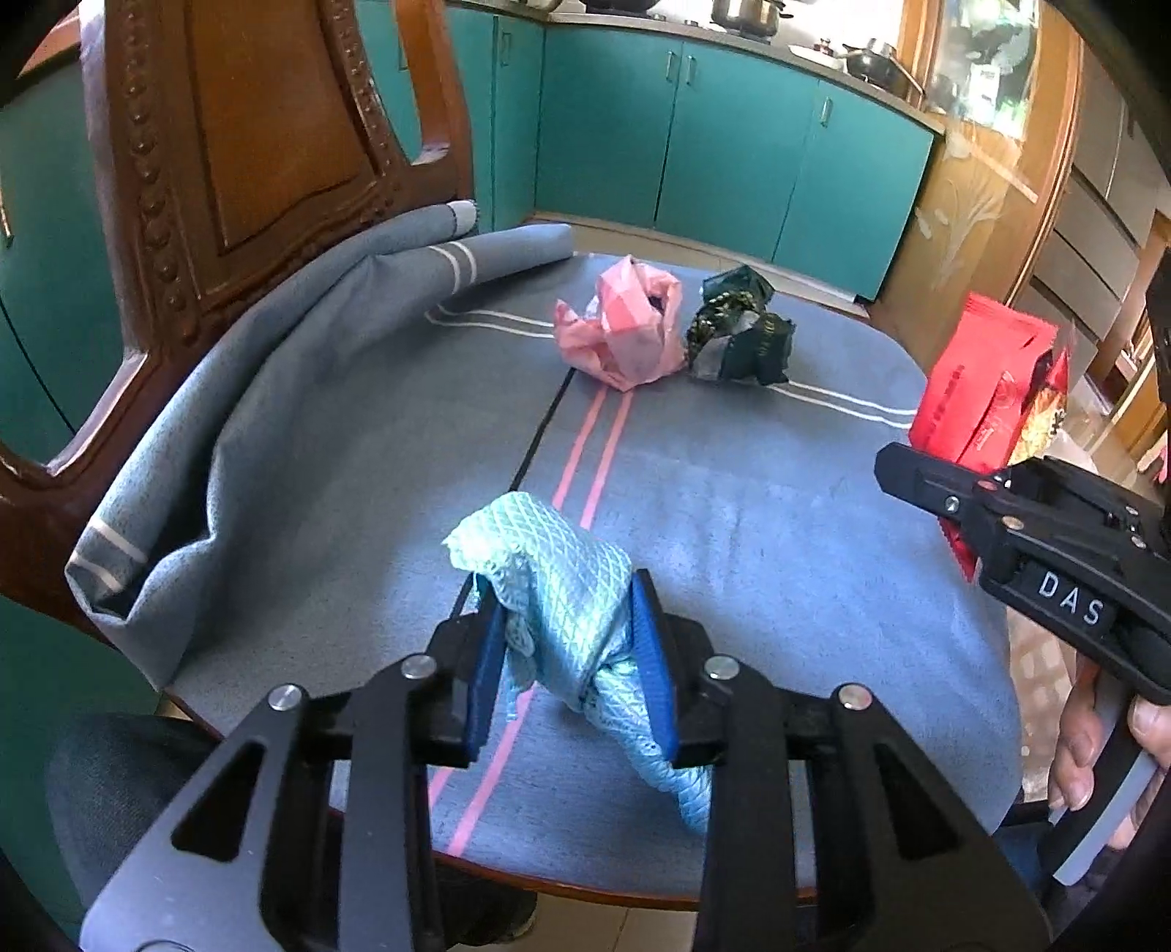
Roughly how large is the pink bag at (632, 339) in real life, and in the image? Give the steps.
Physical size ≈ 5.9 cm
Edges: (598, 280), (656, 378)
Apparent size = √((656 − 598)² + (378 − 280)²) = 114 px
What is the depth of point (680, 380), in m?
0.248
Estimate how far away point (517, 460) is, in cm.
20.4
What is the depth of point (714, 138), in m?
1.043
